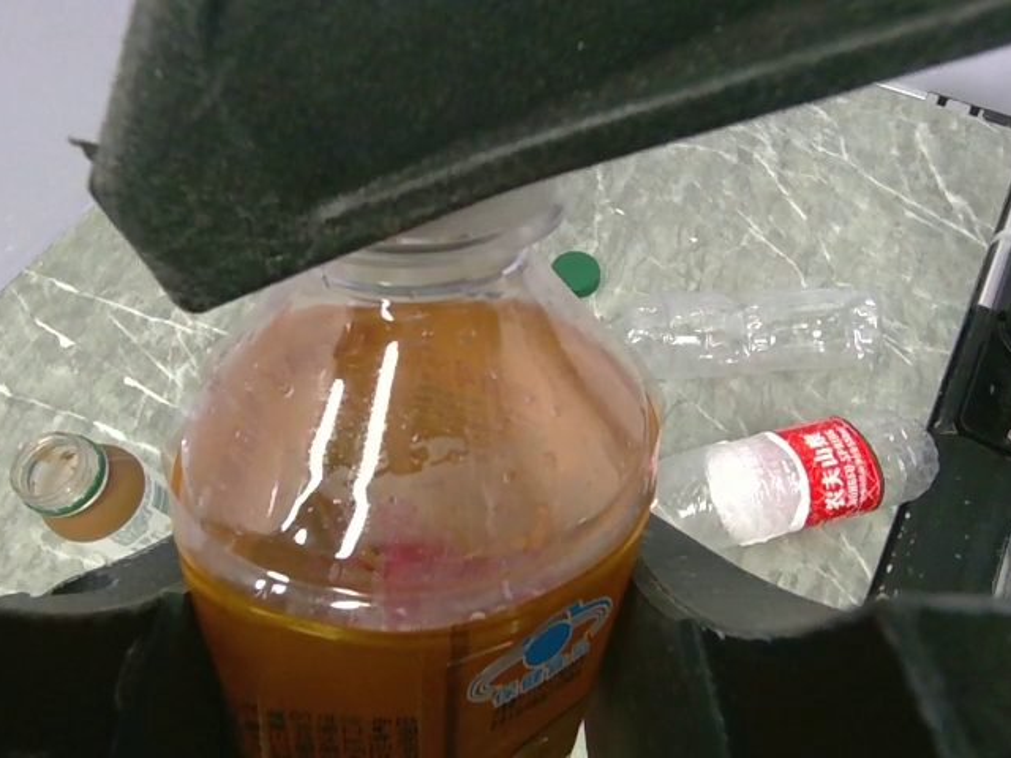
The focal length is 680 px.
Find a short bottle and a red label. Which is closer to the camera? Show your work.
Short bottle: at (82, 482), depth: about 33.1 cm
Red label: at (826, 442), depth: about 42.1 cm
Depths: 33.1 < 42.1
Closer to the camera: short bottle
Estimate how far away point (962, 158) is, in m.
0.600
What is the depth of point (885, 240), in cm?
56.4
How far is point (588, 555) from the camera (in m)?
0.074
